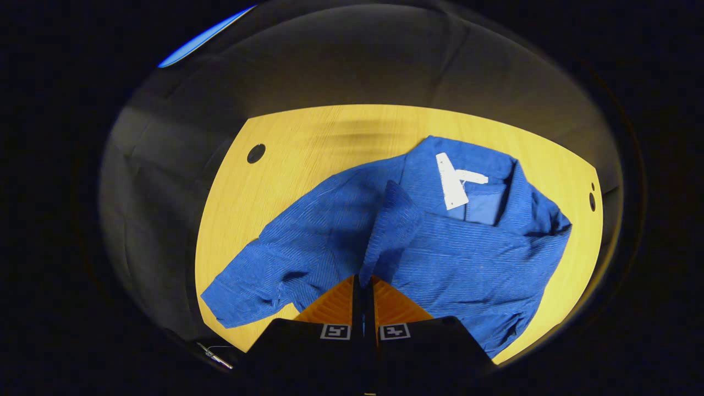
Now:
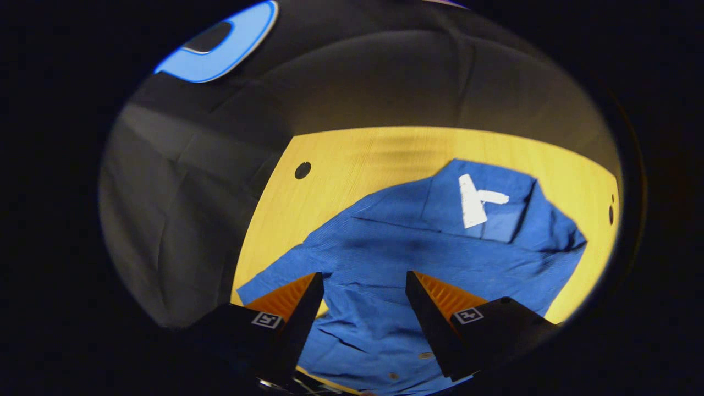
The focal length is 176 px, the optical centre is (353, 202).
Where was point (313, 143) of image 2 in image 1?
[269, 124]
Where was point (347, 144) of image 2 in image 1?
[306, 123]
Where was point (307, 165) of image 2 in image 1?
[260, 147]
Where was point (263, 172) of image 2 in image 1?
[215, 162]
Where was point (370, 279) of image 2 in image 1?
[343, 274]
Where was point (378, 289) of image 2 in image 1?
hidden
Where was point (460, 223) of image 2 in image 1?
[441, 204]
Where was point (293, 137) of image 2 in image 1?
[248, 119]
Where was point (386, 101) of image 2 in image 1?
[356, 74]
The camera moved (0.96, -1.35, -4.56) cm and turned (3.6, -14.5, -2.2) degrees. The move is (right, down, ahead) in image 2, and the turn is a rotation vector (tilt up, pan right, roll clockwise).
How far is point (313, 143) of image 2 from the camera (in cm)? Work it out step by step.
Match in image 1: (269, 124)
Lens distortion: too large to triangulate
Depth by eye ≈ 45.2 cm
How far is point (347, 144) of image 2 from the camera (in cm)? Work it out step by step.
Match in image 1: (306, 123)
Lens distortion: too large to triangulate
Depth by eye ≈ 39.2 cm
